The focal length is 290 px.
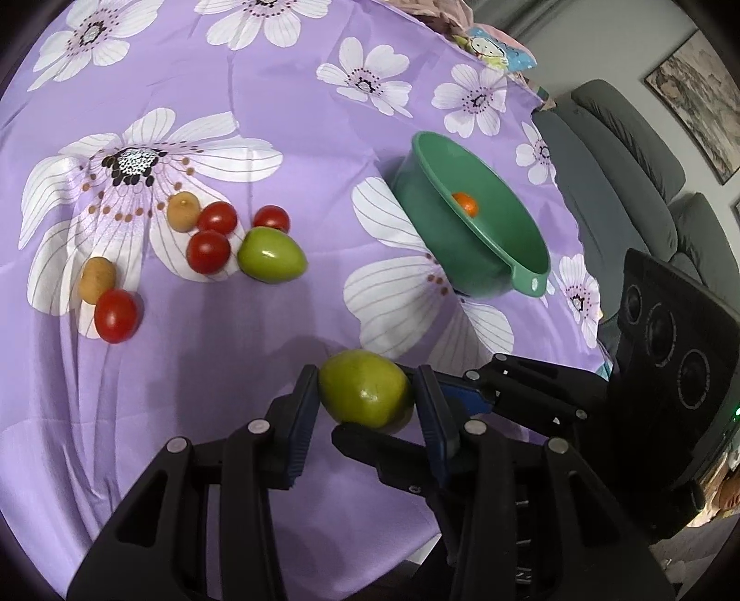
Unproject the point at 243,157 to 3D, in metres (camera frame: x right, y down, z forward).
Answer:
(-0.099, -0.112, 0.183)

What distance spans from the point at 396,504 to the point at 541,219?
74.0 centimetres

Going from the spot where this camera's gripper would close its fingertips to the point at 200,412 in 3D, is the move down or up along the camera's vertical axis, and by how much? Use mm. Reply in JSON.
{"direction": "down", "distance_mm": 23}

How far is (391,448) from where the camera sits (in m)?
0.092

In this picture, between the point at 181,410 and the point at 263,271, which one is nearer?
the point at 181,410

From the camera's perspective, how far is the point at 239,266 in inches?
6.87

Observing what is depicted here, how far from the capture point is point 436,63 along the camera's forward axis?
49.3cm

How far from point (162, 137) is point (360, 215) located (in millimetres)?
204

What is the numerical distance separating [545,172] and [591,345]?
0.506m

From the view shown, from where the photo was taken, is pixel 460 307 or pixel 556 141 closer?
pixel 460 307

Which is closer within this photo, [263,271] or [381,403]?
[381,403]

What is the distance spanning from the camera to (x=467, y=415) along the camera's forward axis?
0.086 metres

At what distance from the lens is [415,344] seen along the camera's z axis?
20.6 cm

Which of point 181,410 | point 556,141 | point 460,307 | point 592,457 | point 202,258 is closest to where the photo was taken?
point 592,457

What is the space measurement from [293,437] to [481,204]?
1.249 ft

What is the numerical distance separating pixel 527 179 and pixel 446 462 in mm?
836

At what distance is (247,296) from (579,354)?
0.593 metres

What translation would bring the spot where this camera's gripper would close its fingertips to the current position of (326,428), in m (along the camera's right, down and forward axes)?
(-0.026, 0.039, 0.021)

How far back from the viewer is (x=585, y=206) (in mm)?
618

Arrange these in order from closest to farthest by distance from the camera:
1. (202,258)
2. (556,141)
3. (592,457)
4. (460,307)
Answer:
1. (592,457)
2. (202,258)
3. (460,307)
4. (556,141)

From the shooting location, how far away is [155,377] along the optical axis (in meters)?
0.115

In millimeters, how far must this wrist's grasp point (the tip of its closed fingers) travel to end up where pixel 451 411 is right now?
51

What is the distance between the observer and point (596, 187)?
2.051 ft

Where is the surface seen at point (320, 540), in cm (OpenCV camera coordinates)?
(-2.8, 12.9, 11.2)

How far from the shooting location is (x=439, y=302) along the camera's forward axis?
0.215 metres

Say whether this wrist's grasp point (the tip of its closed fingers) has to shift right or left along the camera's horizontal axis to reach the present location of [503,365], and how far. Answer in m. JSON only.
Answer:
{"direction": "right", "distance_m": 0.073}

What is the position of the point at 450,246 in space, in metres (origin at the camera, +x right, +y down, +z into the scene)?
(0.066, -0.047, 0.227)
